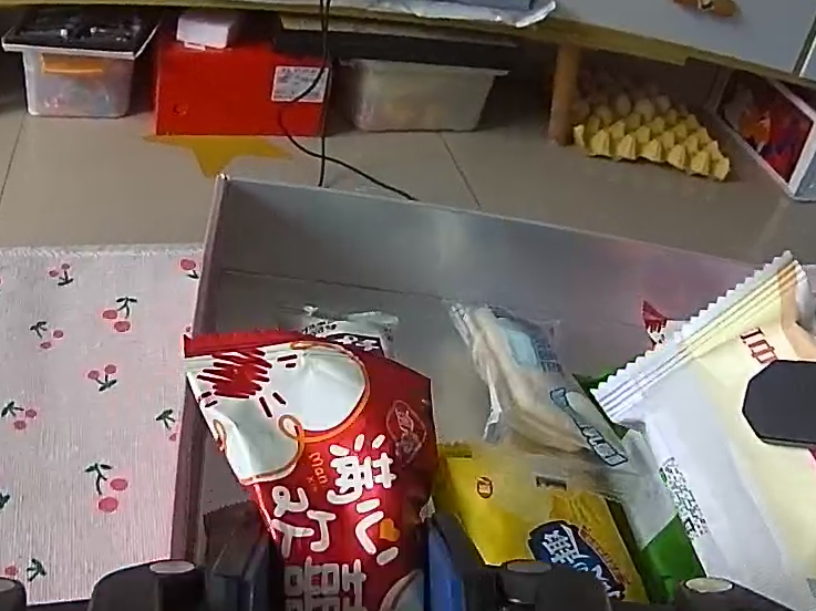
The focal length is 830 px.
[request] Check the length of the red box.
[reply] Roughly 0.217 metres.
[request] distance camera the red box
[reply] Roughly 1.006 metres.
